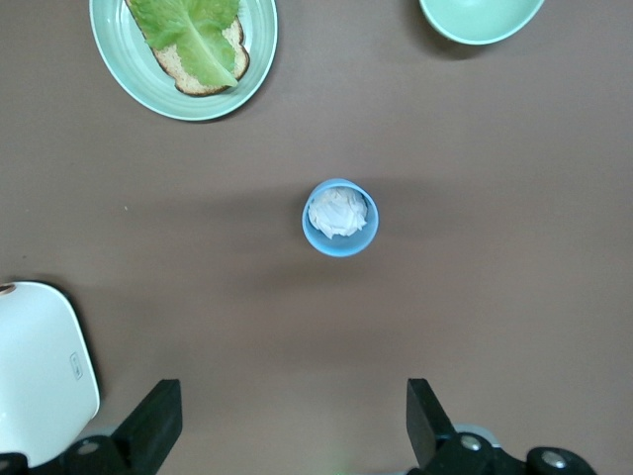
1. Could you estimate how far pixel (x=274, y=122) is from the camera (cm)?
46.7 cm.
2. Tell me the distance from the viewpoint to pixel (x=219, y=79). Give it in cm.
40.5 cm.
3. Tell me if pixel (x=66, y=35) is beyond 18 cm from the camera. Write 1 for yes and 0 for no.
1
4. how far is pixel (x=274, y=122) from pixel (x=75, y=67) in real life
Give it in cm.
23.9 cm.
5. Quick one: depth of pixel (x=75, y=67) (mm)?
444 mm.
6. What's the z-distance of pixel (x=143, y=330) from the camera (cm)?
55.1 cm.
